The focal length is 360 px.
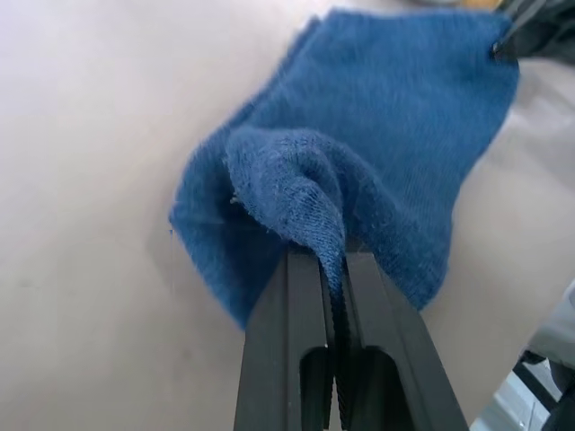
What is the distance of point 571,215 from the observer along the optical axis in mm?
165

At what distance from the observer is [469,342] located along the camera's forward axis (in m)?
0.117

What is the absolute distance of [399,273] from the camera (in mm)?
106

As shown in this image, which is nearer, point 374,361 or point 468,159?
point 374,361

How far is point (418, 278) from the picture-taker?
4.23 inches

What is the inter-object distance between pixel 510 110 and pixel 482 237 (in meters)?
0.096

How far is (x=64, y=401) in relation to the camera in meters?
0.085

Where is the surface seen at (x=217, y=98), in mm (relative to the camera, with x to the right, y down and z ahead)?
(-28, -48, 142)

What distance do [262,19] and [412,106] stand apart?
8.9 cm

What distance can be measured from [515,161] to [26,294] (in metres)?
0.206

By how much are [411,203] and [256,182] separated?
0.059m

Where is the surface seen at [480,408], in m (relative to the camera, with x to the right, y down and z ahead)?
(0.059, 0.059, 0.106)

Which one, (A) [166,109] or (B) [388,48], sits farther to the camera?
(B) [388,48]

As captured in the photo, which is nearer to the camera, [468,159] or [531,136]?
[468,159]

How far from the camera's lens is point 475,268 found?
13.3cm

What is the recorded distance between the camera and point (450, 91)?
15.9 cm

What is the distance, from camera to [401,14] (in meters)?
0.180

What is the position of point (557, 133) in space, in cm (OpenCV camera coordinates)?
(15.2, -4.7, 19.6)

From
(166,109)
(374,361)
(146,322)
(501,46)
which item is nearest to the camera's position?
(374,361)

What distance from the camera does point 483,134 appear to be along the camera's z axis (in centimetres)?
16.0

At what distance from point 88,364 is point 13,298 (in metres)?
0.027

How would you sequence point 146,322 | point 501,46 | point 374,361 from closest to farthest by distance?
point 374,361 < point 146,322 < point 501,46

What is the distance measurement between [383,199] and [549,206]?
10.9 cm
